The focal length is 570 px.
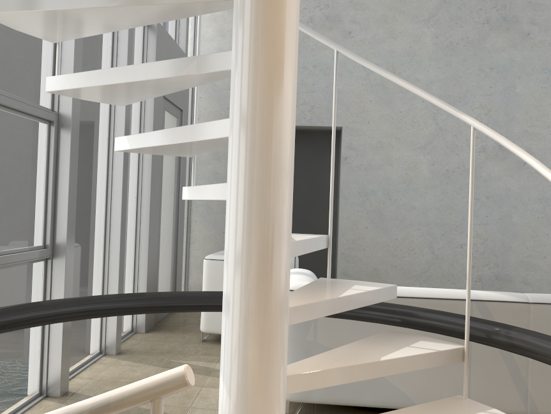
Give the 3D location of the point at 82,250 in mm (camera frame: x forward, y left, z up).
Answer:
(3715, 1275, -289)

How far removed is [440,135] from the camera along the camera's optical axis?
6.66 metres

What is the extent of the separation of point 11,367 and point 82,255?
38.8 inches

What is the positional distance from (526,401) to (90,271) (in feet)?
9.08

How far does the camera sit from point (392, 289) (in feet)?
8.12

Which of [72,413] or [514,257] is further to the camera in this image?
[514,257]

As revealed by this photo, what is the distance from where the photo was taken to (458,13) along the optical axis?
6.65 metres

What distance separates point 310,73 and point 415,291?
4264 mm

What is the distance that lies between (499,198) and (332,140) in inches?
182

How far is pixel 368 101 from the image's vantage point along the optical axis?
264 inches

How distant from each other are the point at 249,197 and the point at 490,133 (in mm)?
1080

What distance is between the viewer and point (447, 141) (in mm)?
6657

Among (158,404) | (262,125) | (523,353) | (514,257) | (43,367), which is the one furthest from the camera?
(514,257)

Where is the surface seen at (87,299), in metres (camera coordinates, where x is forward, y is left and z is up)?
(2.45, 0.82, -0.40)

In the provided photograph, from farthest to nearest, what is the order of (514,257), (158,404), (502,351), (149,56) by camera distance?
(514,257)
(149,56)
(502,351)
(158,404)

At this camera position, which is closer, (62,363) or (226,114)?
(62,363)

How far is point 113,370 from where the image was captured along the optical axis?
3.75m

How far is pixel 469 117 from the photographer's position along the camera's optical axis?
2260 millimetres

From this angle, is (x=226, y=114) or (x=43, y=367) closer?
(x=43, y=367)

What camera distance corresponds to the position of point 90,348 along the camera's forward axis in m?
3.93

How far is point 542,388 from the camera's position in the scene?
9.69 feet

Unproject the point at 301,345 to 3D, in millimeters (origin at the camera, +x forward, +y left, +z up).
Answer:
(3032, -135, -735)

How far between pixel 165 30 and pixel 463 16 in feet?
11.8
